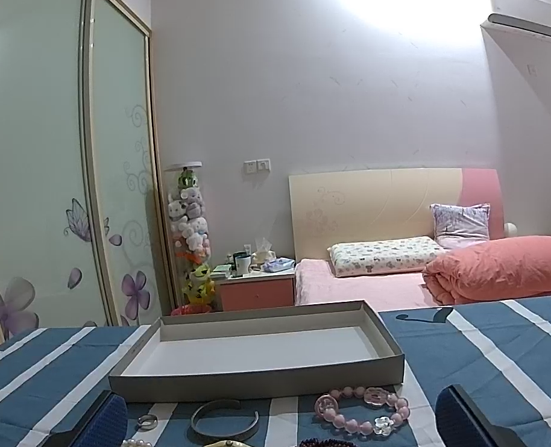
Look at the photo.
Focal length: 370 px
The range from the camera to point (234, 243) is 2.49 meters.
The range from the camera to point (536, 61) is 2.24 meters.
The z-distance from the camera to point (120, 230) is 1.88 meters.
